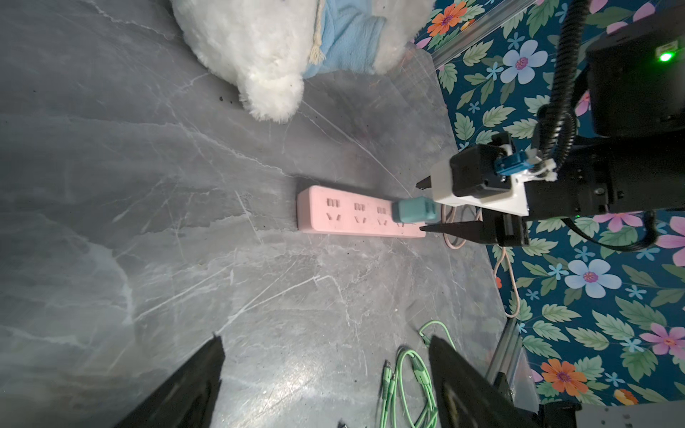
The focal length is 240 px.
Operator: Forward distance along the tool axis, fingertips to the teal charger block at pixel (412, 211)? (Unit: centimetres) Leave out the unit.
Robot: 21
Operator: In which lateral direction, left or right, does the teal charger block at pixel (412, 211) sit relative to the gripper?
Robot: right
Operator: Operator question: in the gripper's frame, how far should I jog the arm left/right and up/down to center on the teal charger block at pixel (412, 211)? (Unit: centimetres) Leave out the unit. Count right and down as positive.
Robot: (10, 5)
